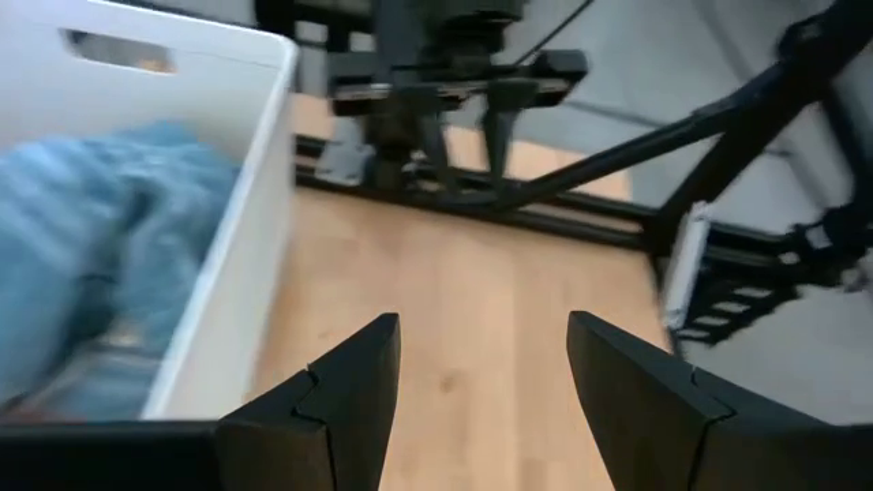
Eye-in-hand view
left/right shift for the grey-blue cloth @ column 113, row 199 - 19.9cm to the left
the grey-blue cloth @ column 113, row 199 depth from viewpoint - 25.2cm
